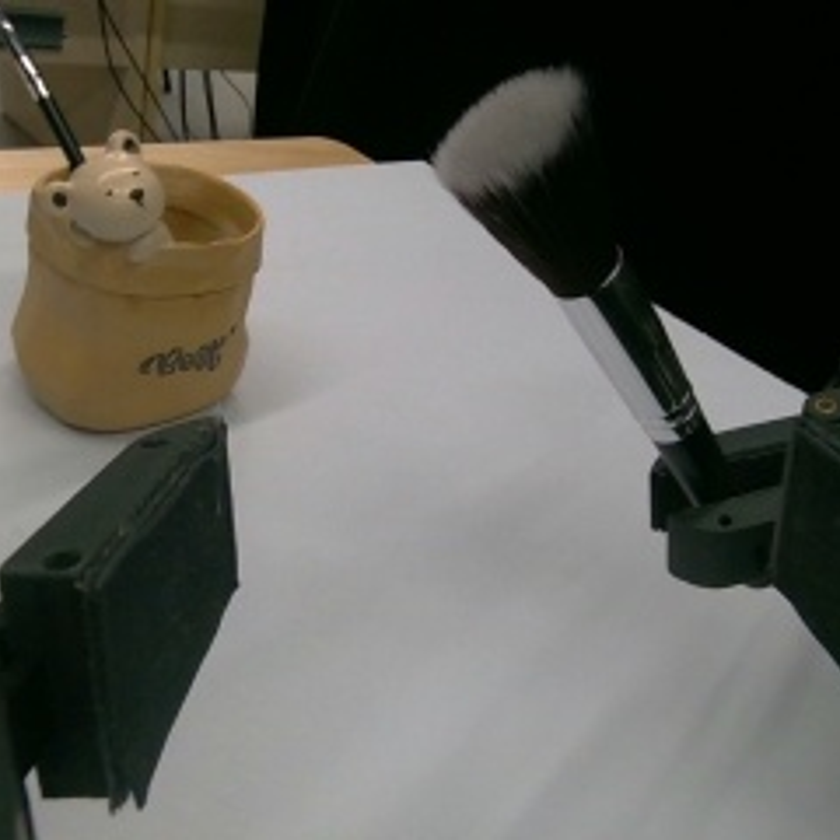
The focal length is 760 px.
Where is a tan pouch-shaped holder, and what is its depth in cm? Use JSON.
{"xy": [131, 327], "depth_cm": 25.4}
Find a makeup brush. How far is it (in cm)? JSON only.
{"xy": [516, 159], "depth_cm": 10.8}
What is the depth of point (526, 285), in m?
0.494
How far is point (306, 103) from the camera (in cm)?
146.0
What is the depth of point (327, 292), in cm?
41.1
